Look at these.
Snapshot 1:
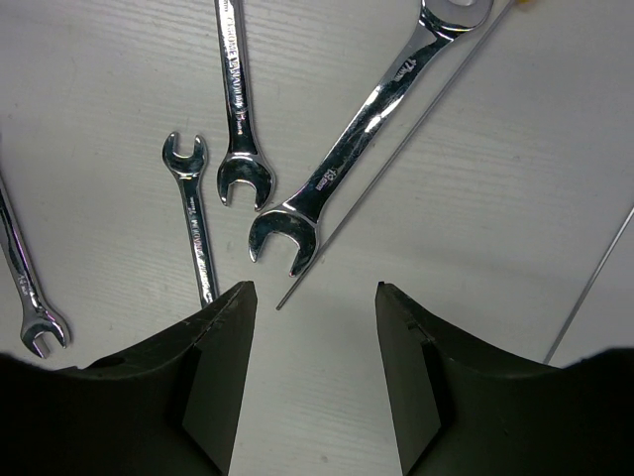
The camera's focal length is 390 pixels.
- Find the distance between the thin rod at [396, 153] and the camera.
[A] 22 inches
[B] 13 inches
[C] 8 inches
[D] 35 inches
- [C]
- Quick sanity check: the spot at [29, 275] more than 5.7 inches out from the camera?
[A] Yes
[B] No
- [A]
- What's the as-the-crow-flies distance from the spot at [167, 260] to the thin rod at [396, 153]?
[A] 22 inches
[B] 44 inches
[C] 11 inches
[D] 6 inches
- [D]
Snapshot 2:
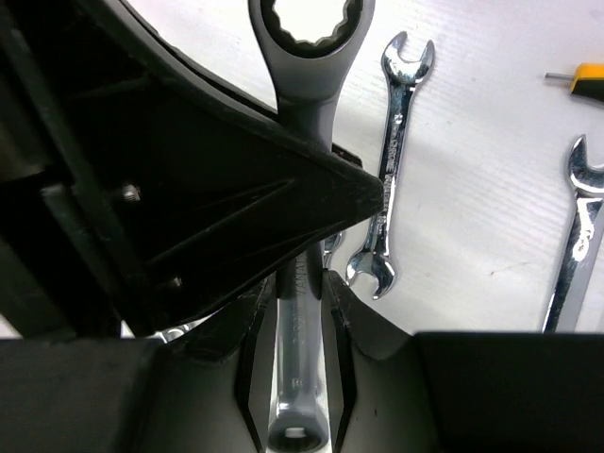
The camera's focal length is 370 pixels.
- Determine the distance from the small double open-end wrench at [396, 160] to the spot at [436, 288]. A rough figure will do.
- 3 inches
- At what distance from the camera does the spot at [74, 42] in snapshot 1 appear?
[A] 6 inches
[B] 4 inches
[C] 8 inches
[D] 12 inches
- [C]
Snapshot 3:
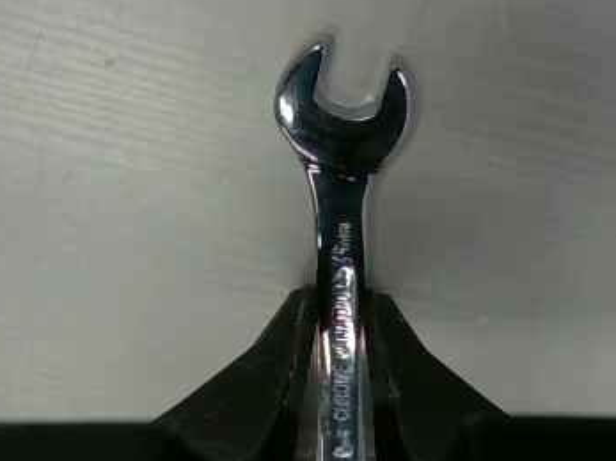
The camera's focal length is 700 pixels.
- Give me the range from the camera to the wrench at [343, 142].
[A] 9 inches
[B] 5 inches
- [B]
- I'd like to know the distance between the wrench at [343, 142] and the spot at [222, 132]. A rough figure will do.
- 1 inch
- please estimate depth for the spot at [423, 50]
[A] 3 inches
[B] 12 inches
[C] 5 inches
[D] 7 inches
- [C]
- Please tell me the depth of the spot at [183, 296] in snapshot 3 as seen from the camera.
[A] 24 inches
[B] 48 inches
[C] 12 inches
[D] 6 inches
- [D]
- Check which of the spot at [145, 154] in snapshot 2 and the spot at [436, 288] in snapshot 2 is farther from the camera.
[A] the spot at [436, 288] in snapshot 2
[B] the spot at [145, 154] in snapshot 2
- [A]
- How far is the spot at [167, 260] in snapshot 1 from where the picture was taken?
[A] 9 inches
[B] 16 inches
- [A]
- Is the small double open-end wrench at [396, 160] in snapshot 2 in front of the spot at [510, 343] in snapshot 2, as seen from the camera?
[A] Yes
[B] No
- [B]
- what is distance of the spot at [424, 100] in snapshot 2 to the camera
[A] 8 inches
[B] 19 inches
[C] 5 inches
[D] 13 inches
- [A]
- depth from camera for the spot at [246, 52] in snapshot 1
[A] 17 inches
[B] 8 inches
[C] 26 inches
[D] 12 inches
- [B]
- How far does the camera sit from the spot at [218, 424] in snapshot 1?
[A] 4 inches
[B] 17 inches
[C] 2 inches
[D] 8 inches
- [A]
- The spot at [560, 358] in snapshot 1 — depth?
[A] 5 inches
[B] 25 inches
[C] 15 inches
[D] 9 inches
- [D]
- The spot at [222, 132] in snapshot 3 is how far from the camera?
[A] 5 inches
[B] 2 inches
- [A]
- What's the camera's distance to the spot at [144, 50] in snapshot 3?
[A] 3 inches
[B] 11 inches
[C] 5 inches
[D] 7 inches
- [C]
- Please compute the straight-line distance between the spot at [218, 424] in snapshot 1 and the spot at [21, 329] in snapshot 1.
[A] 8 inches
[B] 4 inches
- [A]
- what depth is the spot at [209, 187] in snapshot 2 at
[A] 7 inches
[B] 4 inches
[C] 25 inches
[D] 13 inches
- [B]
